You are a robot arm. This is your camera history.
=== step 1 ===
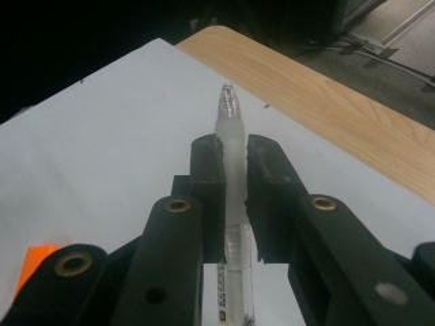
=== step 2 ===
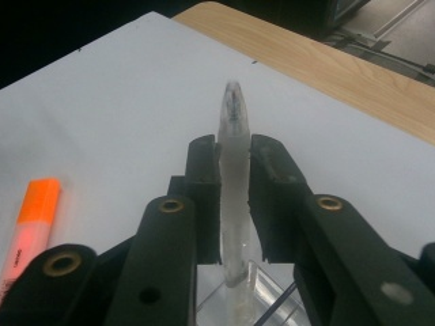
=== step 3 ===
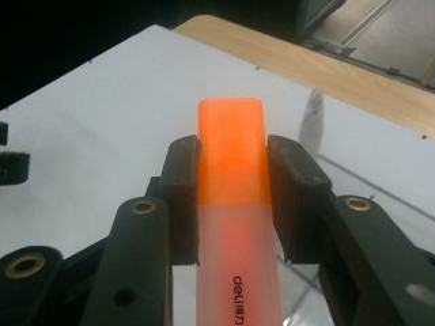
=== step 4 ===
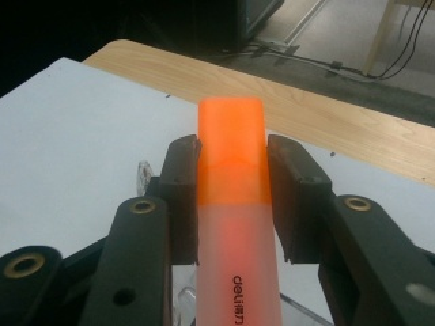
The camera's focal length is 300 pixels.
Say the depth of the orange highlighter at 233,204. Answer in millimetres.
81
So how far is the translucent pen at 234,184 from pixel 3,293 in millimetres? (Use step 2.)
187
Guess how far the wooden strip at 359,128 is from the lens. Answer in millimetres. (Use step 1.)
318
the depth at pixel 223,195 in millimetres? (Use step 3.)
82
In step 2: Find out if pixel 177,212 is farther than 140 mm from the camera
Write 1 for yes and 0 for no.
0
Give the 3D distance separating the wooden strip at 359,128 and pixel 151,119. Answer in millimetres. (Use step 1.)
224
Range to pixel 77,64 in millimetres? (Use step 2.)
369
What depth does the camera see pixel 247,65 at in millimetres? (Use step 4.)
1518
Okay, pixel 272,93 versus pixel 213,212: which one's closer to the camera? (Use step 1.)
pixel 213,212
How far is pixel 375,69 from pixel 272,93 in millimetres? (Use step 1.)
1238
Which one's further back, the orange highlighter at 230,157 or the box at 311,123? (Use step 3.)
box
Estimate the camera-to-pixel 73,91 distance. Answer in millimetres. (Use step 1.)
361
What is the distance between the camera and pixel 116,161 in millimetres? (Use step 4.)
301
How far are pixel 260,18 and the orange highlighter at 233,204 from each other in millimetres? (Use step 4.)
1808
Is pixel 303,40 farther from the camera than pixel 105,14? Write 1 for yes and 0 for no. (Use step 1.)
1
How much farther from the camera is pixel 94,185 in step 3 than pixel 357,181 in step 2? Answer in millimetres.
48
